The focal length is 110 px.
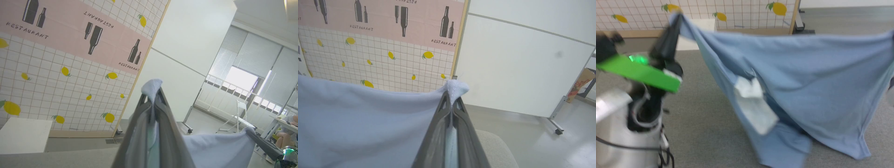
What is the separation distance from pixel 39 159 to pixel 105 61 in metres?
0.602

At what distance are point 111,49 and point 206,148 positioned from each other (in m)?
0.754

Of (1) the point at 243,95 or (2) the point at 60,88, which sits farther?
(1) the point at 243,95

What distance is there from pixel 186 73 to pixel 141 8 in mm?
995

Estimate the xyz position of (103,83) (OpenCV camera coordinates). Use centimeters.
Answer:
(-33.1, 2.3, 83.6)

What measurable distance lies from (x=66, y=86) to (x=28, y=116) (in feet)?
0.940

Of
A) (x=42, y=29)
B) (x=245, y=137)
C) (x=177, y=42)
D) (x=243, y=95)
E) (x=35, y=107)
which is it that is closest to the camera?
(x=245, y=137)

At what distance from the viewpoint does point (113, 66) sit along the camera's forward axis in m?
0.830

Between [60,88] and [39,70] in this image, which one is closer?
[39,70]

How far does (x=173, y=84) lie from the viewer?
4.684 feet

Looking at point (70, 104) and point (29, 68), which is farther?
point (70, 104)

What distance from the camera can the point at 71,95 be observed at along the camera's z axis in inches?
30.20

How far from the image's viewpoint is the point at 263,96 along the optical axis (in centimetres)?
269.1

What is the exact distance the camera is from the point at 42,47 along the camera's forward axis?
60.7cm

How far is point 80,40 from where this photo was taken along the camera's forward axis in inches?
26.84

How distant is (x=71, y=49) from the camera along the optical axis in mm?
674

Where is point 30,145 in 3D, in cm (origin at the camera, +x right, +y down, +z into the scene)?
(-58.1, 32.1, 51.8)

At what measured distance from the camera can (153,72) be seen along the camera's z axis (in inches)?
48.43

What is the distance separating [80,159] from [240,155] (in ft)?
1.571

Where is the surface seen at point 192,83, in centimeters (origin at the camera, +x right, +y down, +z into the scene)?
(62.8, 4.7, 161.3)

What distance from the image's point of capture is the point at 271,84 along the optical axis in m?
2.620

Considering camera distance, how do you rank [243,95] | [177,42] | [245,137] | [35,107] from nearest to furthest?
[245,137] < [35,107] < [177,42] < [243,95]

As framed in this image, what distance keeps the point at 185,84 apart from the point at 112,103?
100.5 centimetres
